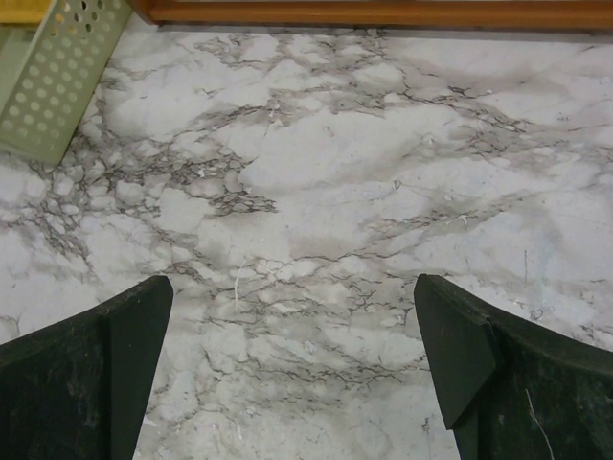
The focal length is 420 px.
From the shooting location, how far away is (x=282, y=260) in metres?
0.347

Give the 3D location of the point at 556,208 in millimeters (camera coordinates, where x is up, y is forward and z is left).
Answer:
(15, 289, -177)

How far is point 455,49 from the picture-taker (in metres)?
0.346

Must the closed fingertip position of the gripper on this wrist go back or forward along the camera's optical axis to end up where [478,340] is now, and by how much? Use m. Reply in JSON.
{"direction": "back", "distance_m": 0.054}

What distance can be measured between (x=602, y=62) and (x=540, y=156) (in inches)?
3.40

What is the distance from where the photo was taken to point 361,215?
0.335 m

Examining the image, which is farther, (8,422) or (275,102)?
(275,102)

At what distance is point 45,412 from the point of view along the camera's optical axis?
78mm

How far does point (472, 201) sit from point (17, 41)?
1.965 feet

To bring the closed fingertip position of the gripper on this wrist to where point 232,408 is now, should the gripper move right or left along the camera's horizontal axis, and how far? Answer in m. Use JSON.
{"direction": "left", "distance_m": 0.054}

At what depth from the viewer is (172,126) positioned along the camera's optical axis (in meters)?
0.424

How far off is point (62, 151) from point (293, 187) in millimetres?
280

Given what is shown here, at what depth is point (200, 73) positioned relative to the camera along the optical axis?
431 millimetres

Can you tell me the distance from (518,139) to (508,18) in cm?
9.4

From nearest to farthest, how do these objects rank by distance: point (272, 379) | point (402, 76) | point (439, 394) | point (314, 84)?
point (439, 394), point (272, 379), point (402, 76), point (314, 84)

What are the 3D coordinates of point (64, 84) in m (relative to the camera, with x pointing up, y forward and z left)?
(0.153, 0.437, 0.254)

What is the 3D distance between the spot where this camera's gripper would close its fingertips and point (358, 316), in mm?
178

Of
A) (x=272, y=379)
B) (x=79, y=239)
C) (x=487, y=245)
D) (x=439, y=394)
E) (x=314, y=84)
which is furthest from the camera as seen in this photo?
(x=79, y=239)

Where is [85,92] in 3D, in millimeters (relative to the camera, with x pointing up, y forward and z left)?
(153, 465, 246)

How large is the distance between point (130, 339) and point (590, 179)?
0.309 m

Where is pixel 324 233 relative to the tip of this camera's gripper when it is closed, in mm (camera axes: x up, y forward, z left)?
(17, 192, -19)

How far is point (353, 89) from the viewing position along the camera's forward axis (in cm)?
36.7

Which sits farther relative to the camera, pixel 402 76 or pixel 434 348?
pixel 402 76

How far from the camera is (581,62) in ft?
1.015

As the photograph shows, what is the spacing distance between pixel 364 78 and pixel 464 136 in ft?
0.341

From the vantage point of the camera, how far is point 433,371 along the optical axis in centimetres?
13.1

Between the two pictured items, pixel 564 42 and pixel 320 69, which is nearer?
pixel 564 42
